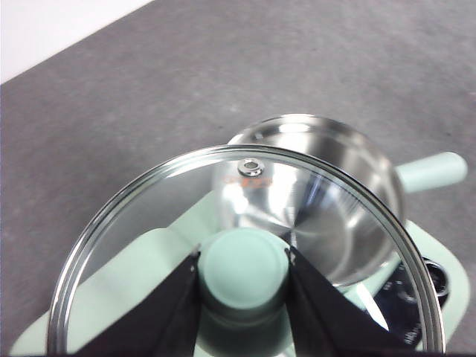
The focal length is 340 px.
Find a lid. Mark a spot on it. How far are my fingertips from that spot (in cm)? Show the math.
Where the fingertips would meet: at (246, 260), depth ≈ 12.3 cm
Lid: at (268, 198), depth ≈ 17.3 cm
Ahead = object depth − fingertip depth = 17.3 − 12.3 = 5.0 cm
Right of the fingertips ≈ 1.2 cm
Down from the fingertips ≈ -1.9 cm
Total distance = √(ahead² + right² + down²) = √(5.0² + 1.2² + (-1.9)²) = 5.5 cm
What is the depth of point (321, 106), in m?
0.50
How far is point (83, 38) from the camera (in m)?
0.56
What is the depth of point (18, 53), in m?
0.50
